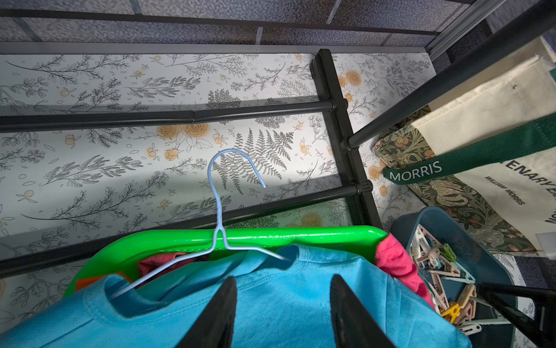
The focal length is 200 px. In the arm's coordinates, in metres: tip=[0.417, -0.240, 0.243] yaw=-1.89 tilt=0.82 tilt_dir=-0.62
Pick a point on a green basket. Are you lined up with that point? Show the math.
Green basket: at (358, 239)
Where the gripper would land if lowered vertically: (245, 258)
Error right in the image ~ 0.147 m
Error up in the image ~ 0.018 m
Image right, in the arm's axes = (cos(yaw), sin(yaw)) = (cos(-1.89), sin(-1.89)) = (-0.314, -0.949)
Image up, in the arm's axes = (-sin(yaw), cos(yaw)) = (0.949, -0.314)
Move = error right * image right + error up * image up = 0.147 * (-0.314, -0.949) + 0.018 * (0.949, -0.314) = (-0.029, -0.145) m
Goal = tip + move = (0.417, -0.240) + (-0.029, -0.145) = (0.388, -0.385) m
Distance to move = sqrt((-0.029)**2 + (-0.145)**2) = 0.148 m
Lined up (within 0.02 m)? 0.148 >= 0.02, so no
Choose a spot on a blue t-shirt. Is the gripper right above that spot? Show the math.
Blue t-shirt: at (282, 311)
Where the gripper would land if lowered vertically: (245, 258)
Error right in the image ~ 0.043 m
Error up in the image ~ -0.051 m
Image right, in the arm's axes = (cos(yaw), sin(yaw)) = (cos(-1.89), sin(-1.89)) = (-0.314, -0.949)
Image up, in the arm's axes = (-sin(yaw), cos(yaw)) = (0.949, -0.314)
Move = error right * image right + error up * image up = 0.043 * (-0.314, -0.949) + (-0.051) * (0.949, -0.314) = (-0.062, -0.025) m
Goal = tip + move = (0.417, -0.240) + (-0.062, -0.025) = (0.355, -0.265) m
Distance to move = sqrt((-0.062)**2 + (-0.025)**2) = 0.067 m
Lined up (within 0.02 m)? 0.067 >= 0.02, so no
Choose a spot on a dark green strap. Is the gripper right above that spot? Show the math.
Dark green strap: at (441, 166)
Where the gripper would land if lowered vertically: (245, 258)
Error right in the image ~ 0.329 m
Error up in the image ~ 0.131 m
Image right, in the arm's axes = (cos(yaw), sin(yaw)) = (cos(-1.89), sin(-1.89)) = (-0.314, -0.949)
Image up, in the arm's axes = (-sin(yaw), cos(yaw)) = (0.949, -0.314)
Move = error right * image right + error up * image up = 0.329 * (-0.314, -0.949) + 0.131 * (0.949, -0.314) = (0.021, -0.353) m
Goal = tip + move = (0.417, -0.240) + (0.021, -0.353) = (0.438, -0.593) m
Distance to move = sqrt(0.021**2 + (-0.353)**2) = 0.354 m
Lined up (within 0.02 m)? 0.354 >= 0.02, so no
